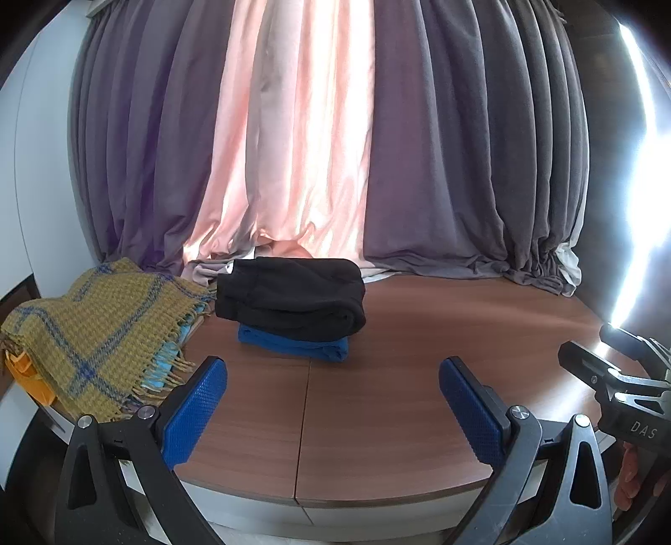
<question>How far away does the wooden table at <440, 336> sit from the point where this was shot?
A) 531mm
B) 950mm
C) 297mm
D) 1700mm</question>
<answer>A</answer>
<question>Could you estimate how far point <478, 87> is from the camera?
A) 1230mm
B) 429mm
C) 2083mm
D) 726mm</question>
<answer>B</answer>
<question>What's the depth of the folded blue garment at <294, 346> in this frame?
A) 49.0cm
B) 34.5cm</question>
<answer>A</answer>
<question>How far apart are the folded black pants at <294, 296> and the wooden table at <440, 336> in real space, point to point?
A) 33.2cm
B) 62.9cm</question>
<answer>A</answer>
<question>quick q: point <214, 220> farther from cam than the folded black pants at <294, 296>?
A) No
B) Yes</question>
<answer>B</answer>
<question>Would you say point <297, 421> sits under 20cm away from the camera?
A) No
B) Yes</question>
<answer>A</answer>
